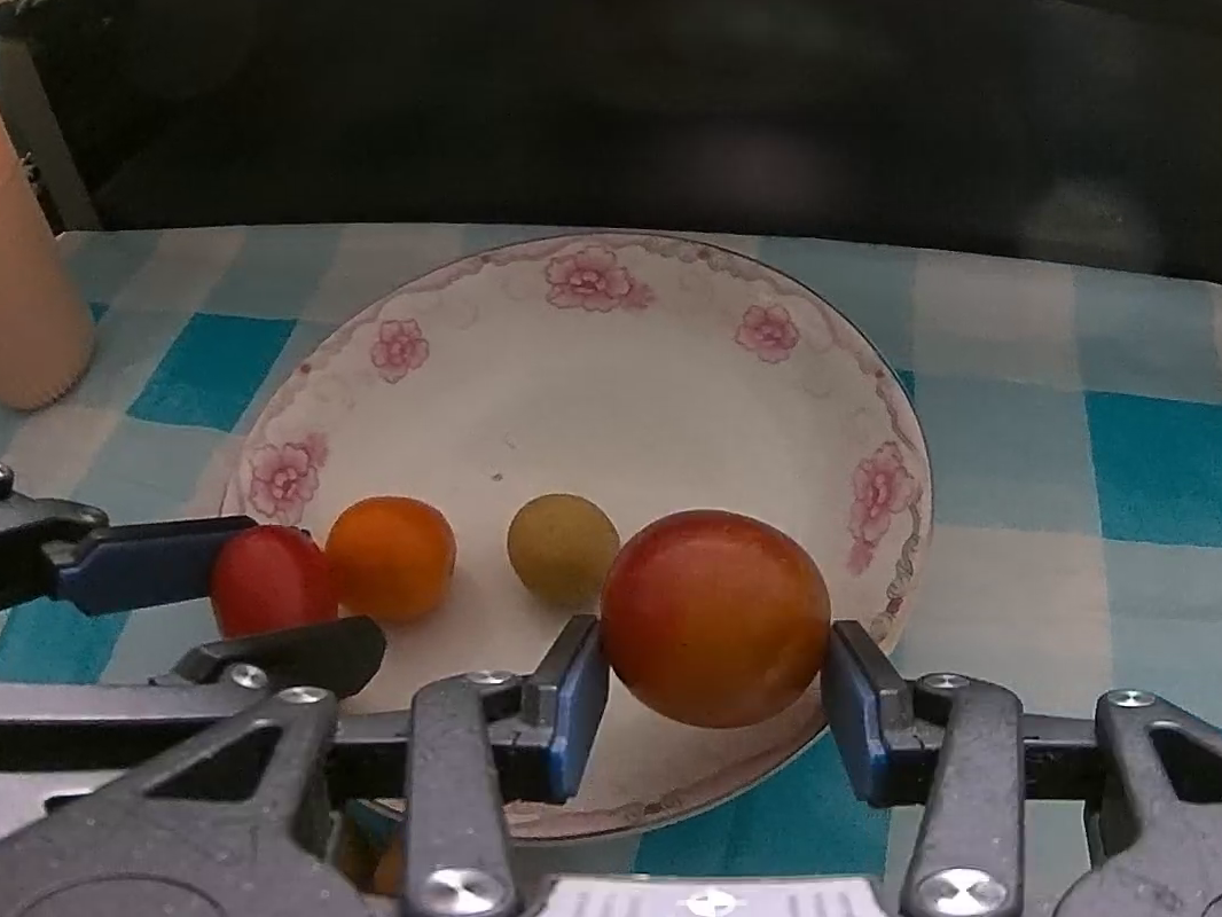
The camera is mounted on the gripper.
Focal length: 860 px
[request] how wide the large fruit seen at 714,604 is? Roughly is fine.
[reply] About 4 cm.
[request] closer to camera: the ribbed peach cylinder seen at 32,335 or the large fruit seen at 714,604?
[reply] The large fruit.
[request] Q: distance between the large fruit seen at 714,604 and the ribbed peach cylinder seen at 32,335? Roughly is fine.
[reply] About 30 cm.
